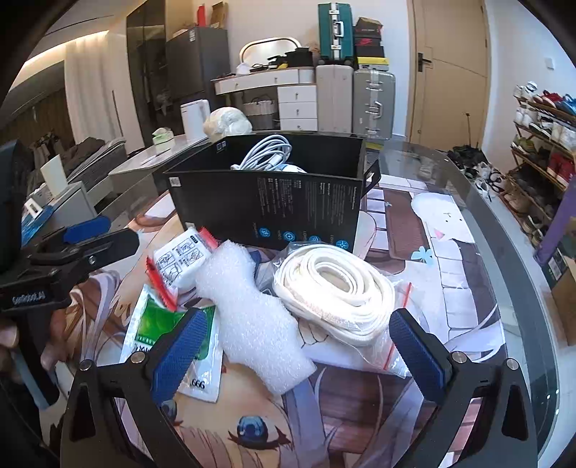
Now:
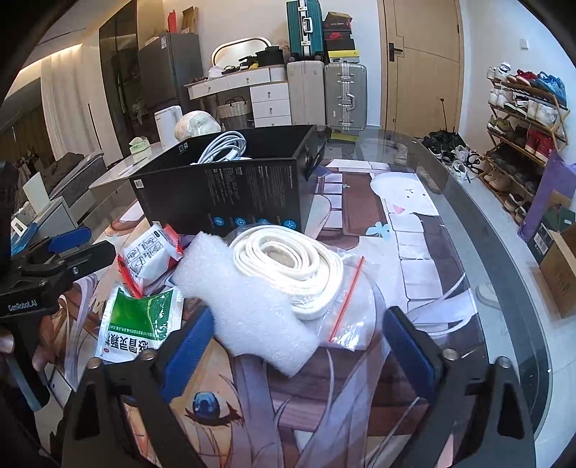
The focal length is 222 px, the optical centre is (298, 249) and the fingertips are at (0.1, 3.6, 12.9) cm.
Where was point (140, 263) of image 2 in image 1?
[175, 271]
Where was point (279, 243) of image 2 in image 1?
[334, 264]
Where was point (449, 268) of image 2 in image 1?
[483, 297]
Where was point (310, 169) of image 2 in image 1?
[365, 188]
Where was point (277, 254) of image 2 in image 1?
[330, 275]
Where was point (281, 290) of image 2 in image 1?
[336, 315]
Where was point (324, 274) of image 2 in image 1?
[377, 301]
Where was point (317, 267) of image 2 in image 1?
[371, 293]
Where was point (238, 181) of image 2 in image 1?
[294, 195]
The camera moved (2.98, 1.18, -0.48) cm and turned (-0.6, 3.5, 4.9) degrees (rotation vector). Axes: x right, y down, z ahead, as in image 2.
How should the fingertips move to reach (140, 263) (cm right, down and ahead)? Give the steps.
Match in image 1: (175, 271)
Lens distortion: too large to triangulate
Depth: about 14.8 cm
Right of the camera: about -13.1 cm
Down from the camera: about 1.1 cm
From the fingertips = (right, down, depth) - fingertips = (-13.1, 1.1, 14.8) - (0.1, 3.6, 12.9) = (-13.2, -2.5, 1.9) cm
Would the fingertips close on that exact spot? no
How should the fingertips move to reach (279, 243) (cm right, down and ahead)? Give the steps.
Match in image 1: (334, 264)
Lens distortion: small
Without the rotation = (334, 264) rotated by (0.6, -3.5, -4.9) degrees = (321, 259)
Disparity in x = 321 - 279 = 42 px
Pixels from centre = 321 - 298 = 23 px
Depth = (focal length * move right - pixels from centre * move ahead) / disparity = (222 * 2.98 - 23 * (-0.48)) / 42 = (661.56 - (-11.04)) / 42 = 672.6 / 42 = 16.0 cm
Right of the camera = (x - centre x) * depth / focal length = (279 - 298) * 16.0 / 222 = -1.4 cm
Down from the camera = (y - centre y) * depth / focal length = (243 - 249) * 16.0 / 222 = -0.4 cm
From the fingertips = (right, down, depth) - fingertips = (-1.4, -0.4, 16.0) - (0.1, 3.6, 12.9) = (-1.5, -4.0, 3.1) cm
Would the fingertips close on that exact spot? no
